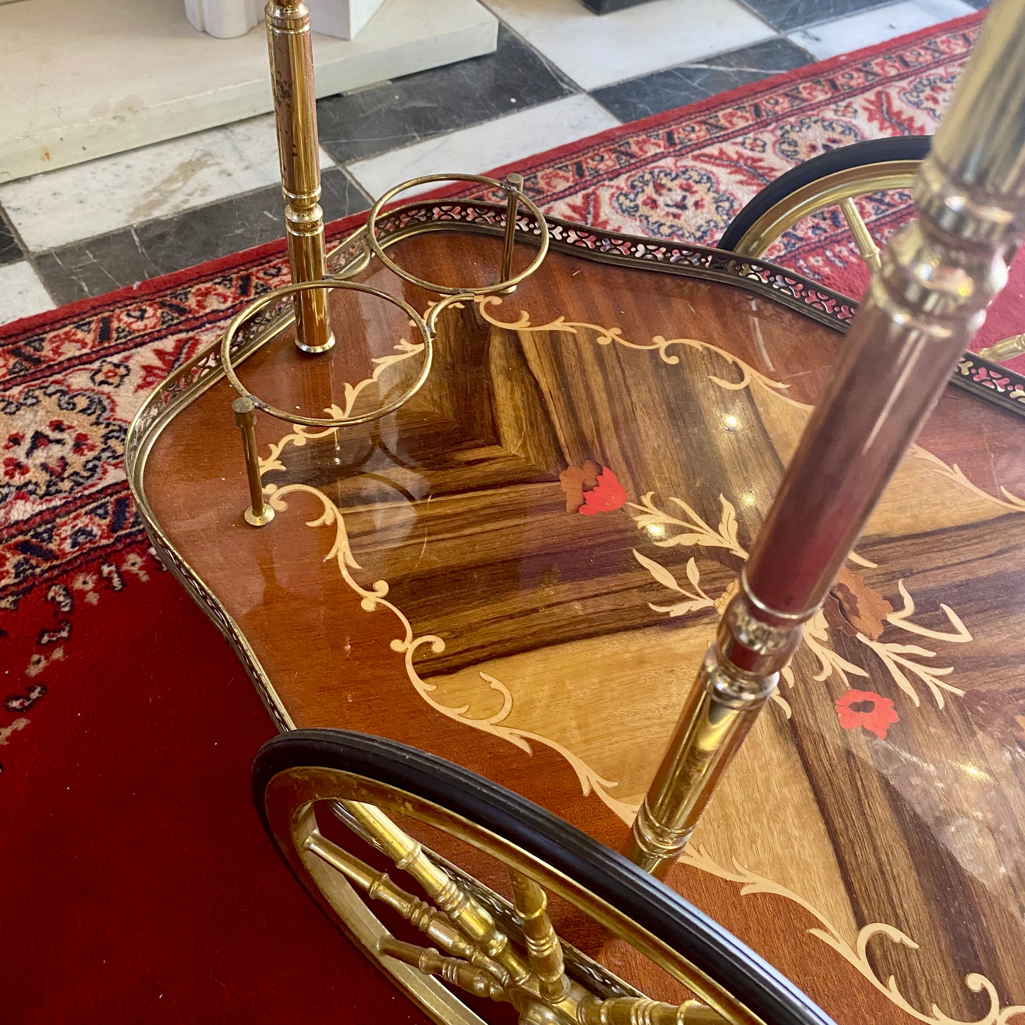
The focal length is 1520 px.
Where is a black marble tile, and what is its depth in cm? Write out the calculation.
Location: (183, 241)
Endpoints: (42, 278), (356, 188)
Span in the image = √((356 − 42)² + (278 − 188)²) = 327 px
Real span ≈ 26.8 cm
Depth = focal length × real span / span in the image = 1520 × 26.8 / 327 = 124.6 cm
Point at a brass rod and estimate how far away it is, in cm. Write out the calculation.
Location: (252, 462)
Endpoints: (242, 396), (260, 526)
Span in the image = √((260 − 242)² + (526 − 396)²) = 131 px
Real span ≈ 6.7 cm
Depth = focal length × real span / span in the image = 1520 × 6.7 / 131 = 77.7 cm
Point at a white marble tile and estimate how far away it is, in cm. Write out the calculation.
Location: (486, 144)
Endpoints: (357, 179), (607, 112)
Span in the image = √((607 − 357)² + (179 − 112)²) = 259 px
Real span ≈ 23.8 cm
Depth = focal length × real span / span in the image = 1520 × 23.8 / 259 = 139.7 cm
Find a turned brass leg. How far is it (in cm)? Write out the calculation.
Location: (711, 728)
Endpoints: (642, 867), (773, 617)
Span in the image = √((773 − 642)² + (867 − 617)²) = 282 px
Real span ≈ 10.5 cm
Depth = focal length × real span / span in the image = 1520 × 10.5 / 282 = 56.6 cm
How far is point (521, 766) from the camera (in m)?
0.738
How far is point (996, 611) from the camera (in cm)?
78.7
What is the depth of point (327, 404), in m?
0.856
